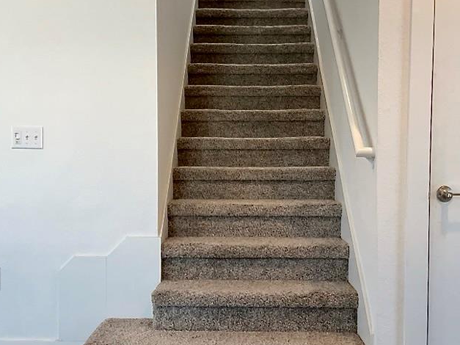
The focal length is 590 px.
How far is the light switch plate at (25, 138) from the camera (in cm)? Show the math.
Opposite edges: (11, 138), (43, 138)
Real size ≈ 16.0 cm
Apparent size = 43 - 11 = 32 px
Depth = focal length × real size / apparent size = 590 × 16.0 / 32 = 295.0 cm
